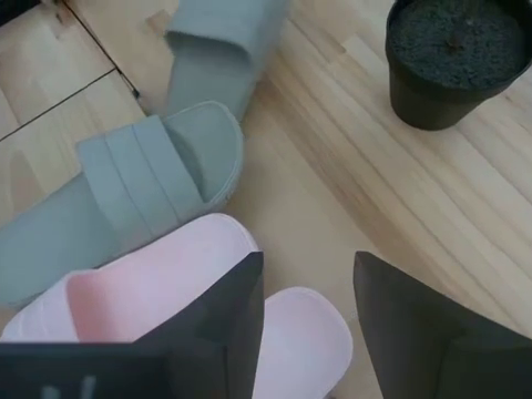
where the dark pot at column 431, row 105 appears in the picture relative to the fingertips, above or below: Above
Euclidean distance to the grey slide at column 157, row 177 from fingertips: 22 centimetres
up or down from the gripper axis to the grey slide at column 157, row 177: Down
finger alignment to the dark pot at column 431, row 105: Right by 12 centimetres, then up by 2 centimetres
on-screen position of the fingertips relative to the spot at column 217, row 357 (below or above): Above
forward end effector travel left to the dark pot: 23 centimetres
